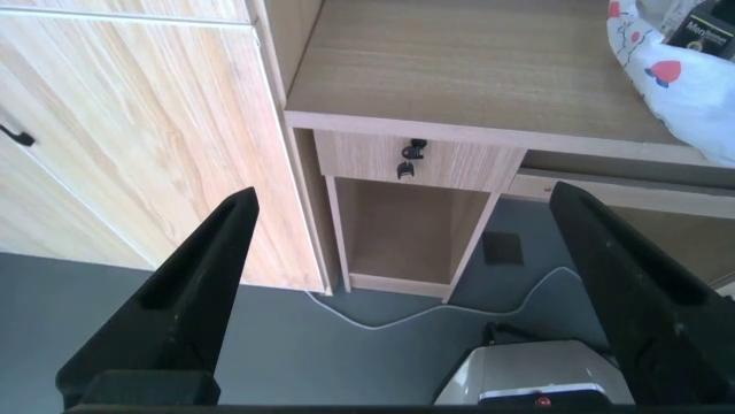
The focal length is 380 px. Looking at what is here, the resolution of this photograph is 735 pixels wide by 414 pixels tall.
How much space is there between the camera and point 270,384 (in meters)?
0.961

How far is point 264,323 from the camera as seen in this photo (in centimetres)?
104.5

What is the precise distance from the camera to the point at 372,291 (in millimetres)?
1091

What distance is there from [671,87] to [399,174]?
1.048 feet

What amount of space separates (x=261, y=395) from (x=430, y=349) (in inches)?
17.57

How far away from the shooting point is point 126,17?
39.5cm

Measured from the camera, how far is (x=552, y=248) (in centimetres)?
115.3

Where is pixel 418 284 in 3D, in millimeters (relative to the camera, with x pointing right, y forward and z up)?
(132, 986, -177)

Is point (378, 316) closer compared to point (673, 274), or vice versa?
point (673, 274)

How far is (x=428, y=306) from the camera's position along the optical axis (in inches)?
41.89

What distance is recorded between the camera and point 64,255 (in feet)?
3.258

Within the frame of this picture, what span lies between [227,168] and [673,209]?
2.244 ft

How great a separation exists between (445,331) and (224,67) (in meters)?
0.854

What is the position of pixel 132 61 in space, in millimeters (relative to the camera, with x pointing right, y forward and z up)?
(-275, 439, 182)

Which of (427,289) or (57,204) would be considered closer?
(57,204)

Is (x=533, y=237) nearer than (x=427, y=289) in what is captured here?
No

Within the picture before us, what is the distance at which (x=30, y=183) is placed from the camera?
700mm

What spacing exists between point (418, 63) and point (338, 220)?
1.096ft

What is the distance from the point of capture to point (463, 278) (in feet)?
3.640

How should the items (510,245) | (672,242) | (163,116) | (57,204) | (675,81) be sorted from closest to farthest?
(675,81) → (163,116) → (57,204) → (672,242) → (510,245)

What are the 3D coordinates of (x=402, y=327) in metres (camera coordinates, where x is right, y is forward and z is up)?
(0.095, 1.035, -0.302)

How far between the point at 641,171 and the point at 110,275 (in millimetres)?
1330

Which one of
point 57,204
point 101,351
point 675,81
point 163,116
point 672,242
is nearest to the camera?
point 101,351
